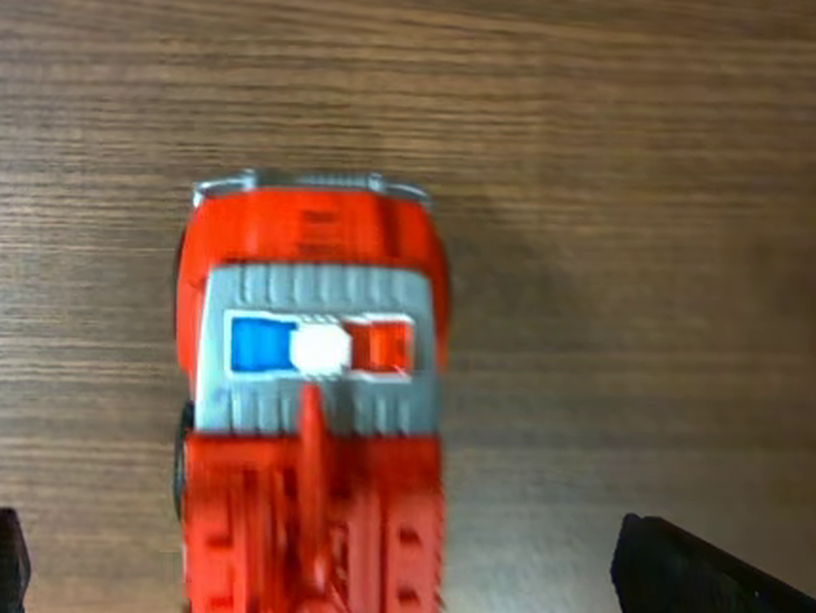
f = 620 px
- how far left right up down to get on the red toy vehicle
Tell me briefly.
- Move the gripper 0.004 meters to the left and 0.031 meters up.
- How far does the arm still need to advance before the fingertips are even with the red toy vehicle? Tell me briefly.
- Approx. 0.024 meters.
